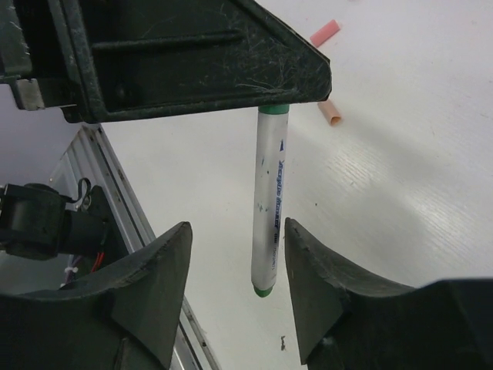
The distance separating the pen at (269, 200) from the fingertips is 1.1 inches.
